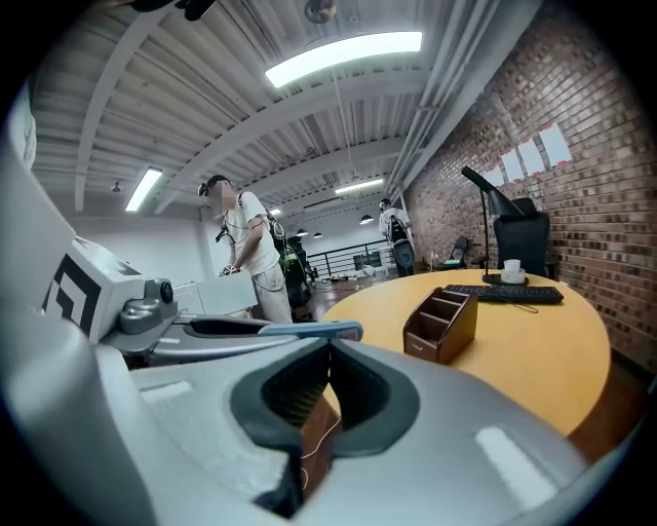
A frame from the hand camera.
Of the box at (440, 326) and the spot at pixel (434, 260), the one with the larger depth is the spot at pixel (434, 260).
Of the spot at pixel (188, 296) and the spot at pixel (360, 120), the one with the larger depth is the spot at pixel (360, 120).
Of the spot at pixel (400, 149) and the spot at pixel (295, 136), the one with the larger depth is the spot at pixel (400, 149).
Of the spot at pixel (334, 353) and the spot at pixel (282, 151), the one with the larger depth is the spot at pixel (282, 151).
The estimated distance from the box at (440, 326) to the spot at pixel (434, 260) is 3.8 meters.
